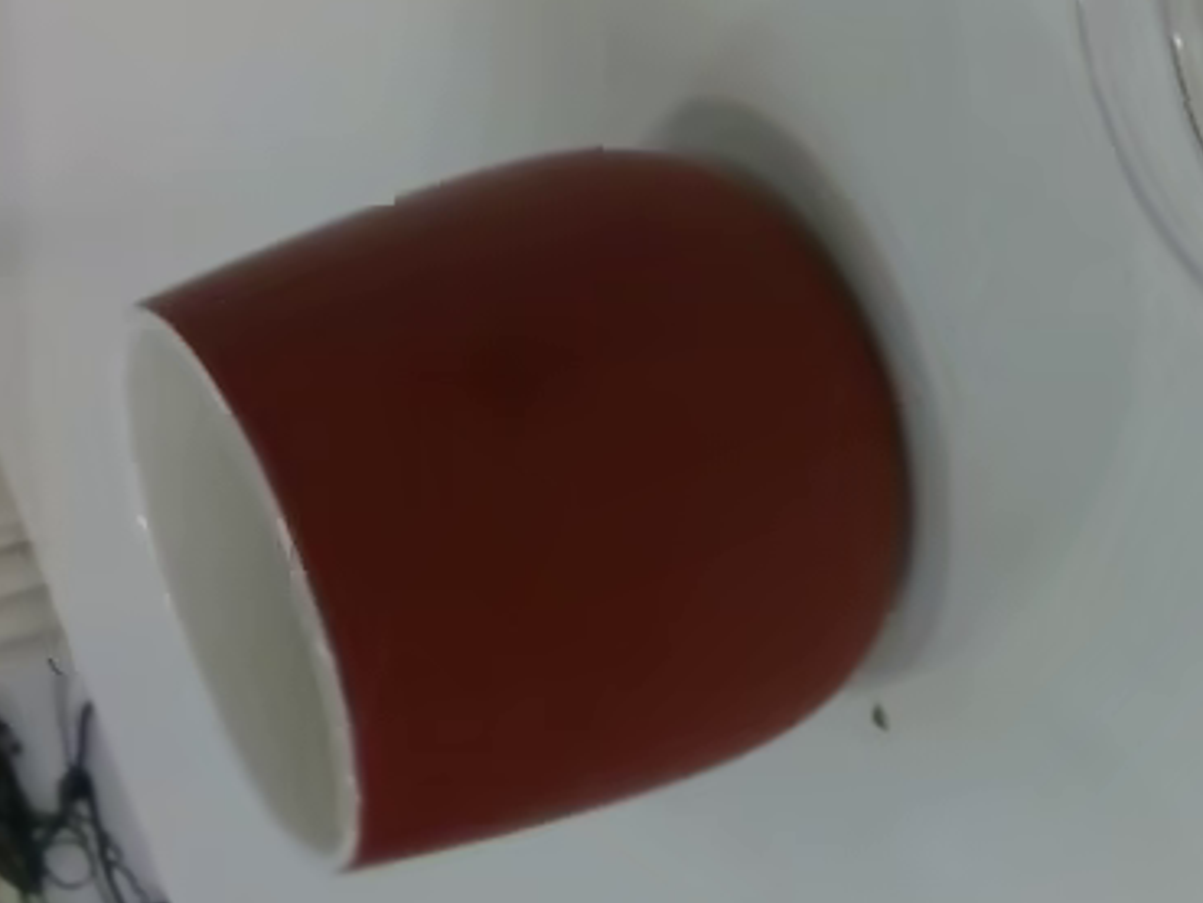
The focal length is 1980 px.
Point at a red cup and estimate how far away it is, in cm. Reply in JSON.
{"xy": [519, 458], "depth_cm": 24.6}
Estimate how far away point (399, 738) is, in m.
0.244
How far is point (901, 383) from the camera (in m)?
0.276
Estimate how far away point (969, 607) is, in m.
0.279
